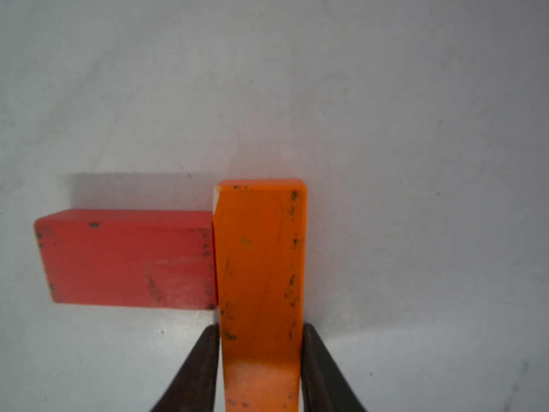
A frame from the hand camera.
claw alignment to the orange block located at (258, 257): Left 0.1 cm; up 4.3 cm.
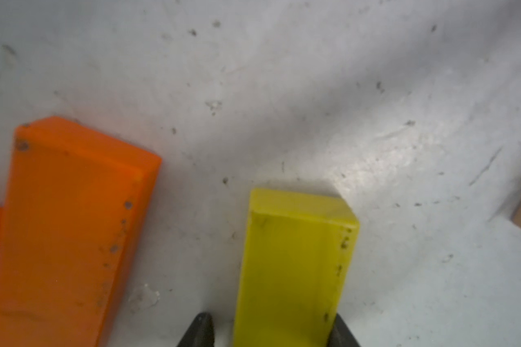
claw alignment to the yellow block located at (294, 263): Right 0.8 cm; up 3.6 cm.
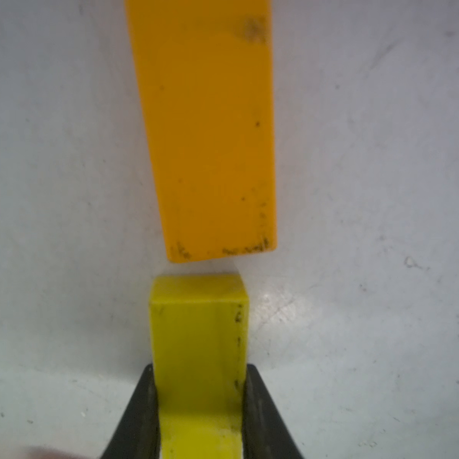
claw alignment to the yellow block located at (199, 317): Right 0.0 cm; up 3.6 cm.
